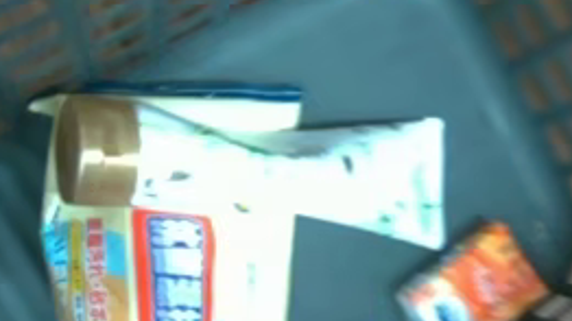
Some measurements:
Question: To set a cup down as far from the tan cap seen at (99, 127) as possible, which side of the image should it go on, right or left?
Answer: Right

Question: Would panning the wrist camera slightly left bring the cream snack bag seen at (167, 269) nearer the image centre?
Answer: Yes

